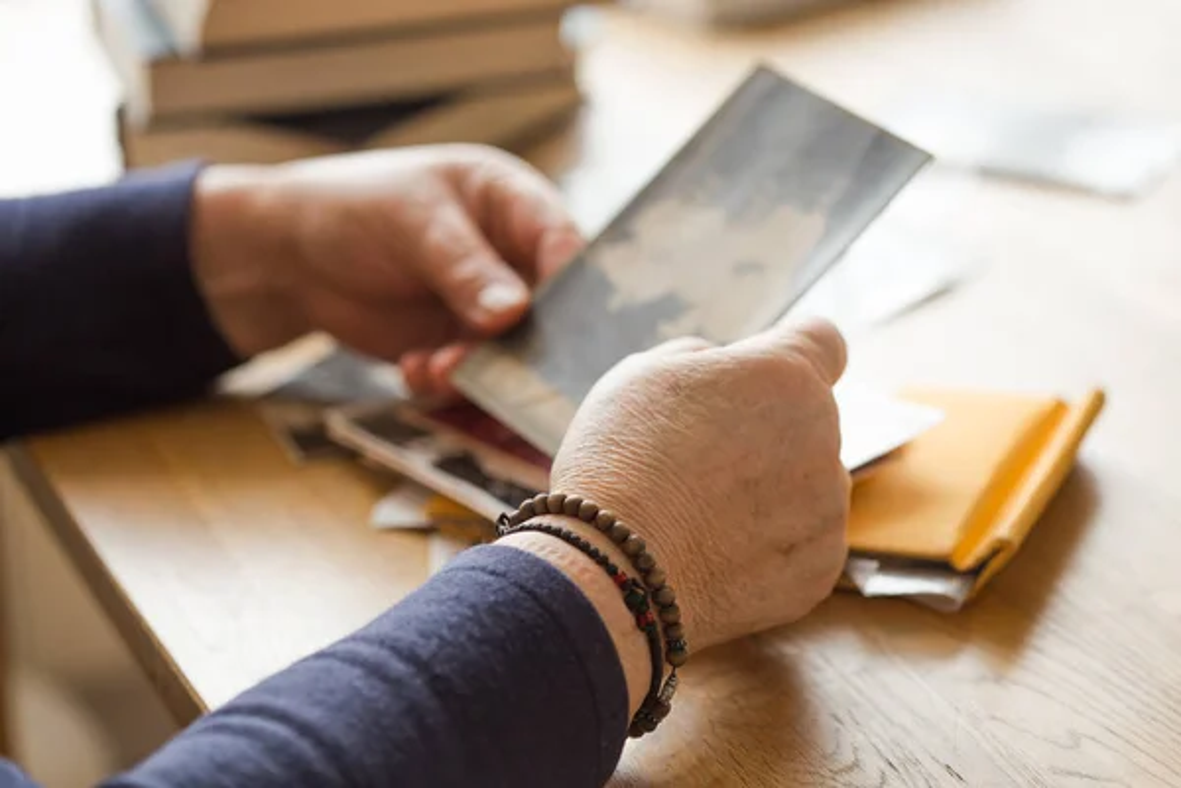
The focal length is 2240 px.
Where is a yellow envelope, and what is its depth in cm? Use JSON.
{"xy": [971, 479], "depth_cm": 72.3}
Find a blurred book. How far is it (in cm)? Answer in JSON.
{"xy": [359, 127], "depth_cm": 99.8}
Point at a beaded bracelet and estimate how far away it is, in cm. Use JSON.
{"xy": [648, 582], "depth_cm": 65.2}
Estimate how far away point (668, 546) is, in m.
0.664
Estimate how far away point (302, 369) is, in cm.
86.9
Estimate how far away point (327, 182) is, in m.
0.834
